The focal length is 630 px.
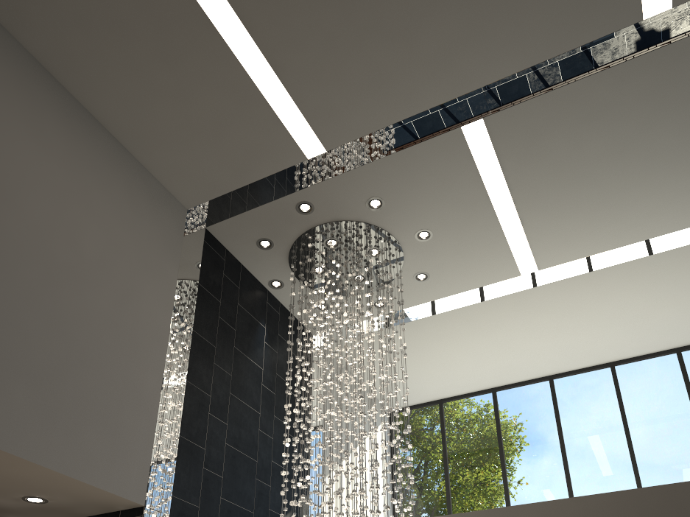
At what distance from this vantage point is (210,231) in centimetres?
700

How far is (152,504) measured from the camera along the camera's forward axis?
15.8ft

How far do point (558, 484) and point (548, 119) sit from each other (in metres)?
5.08

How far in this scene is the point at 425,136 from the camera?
607 centimetres

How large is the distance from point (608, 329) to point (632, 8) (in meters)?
4.49

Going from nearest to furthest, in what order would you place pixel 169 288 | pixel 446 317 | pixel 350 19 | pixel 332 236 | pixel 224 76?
pixel 350 19, pixel 224 76, pixel 169 288, pixel 332 236, pixel 446 317

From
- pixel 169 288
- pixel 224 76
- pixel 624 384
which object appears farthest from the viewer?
pixel 624 384

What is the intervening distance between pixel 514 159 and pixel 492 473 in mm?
4847

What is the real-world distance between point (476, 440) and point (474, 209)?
13.7 ft

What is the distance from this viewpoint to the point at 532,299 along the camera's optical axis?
26.1ft

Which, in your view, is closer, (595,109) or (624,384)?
(595,109)

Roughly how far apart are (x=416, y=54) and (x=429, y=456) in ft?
20.3

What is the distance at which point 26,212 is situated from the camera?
4.79 metres

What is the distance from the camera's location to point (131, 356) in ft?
17.2

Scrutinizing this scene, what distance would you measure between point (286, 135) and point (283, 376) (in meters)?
2.83

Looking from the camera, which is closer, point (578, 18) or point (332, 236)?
point (578, 18)

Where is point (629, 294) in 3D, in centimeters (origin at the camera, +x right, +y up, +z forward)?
(349, -45, 790)

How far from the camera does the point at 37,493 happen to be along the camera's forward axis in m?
4.51

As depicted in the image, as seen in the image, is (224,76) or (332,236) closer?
(224,76)

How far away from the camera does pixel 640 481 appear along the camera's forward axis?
7969mm

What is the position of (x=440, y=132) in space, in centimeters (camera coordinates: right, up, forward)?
(85, 108, 604)

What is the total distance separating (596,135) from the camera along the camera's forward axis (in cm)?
607

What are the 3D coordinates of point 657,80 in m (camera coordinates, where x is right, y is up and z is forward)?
(2.55, 1.41, 5.66)
